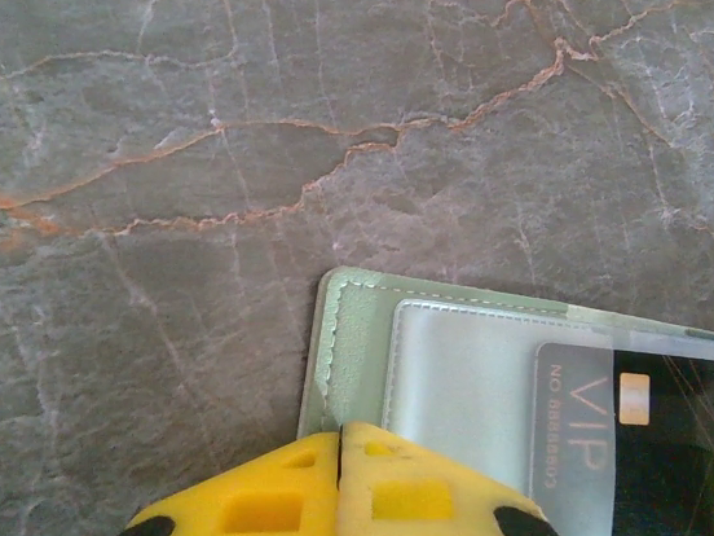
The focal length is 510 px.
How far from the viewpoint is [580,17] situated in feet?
0.428

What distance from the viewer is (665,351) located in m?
0.124

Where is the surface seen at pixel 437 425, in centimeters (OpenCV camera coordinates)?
(1.6, 3.1, 10.2)

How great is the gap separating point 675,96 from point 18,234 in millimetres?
163

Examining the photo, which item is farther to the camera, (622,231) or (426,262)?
(622,231)

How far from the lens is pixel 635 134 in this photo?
0.447 feet

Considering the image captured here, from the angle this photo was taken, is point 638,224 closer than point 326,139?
No

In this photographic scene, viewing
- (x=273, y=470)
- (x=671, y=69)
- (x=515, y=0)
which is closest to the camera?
(x=273, y=470)

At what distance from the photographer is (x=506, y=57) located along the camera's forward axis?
12.0cm

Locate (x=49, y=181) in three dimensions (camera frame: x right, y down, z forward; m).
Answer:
(-0.049, -0.014, 0.079)

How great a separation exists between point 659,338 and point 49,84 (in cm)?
14.0

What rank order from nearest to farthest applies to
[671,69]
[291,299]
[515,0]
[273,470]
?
[273,470], [291,299], [515,0], [671,69]

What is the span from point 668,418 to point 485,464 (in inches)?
1.97

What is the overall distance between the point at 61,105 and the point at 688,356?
5.76 inches

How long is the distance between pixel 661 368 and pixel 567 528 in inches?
1.74

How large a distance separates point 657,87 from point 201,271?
0.132 metres

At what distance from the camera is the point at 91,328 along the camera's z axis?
0.081 m

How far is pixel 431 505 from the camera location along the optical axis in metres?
0.072

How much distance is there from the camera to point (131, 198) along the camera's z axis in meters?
0.084

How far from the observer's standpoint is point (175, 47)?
89 mm

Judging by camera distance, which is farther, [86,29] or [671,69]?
[671,69]

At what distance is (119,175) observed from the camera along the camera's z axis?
8.4 cm

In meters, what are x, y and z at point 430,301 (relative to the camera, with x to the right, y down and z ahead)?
(0.015, 0.007, 0.104)
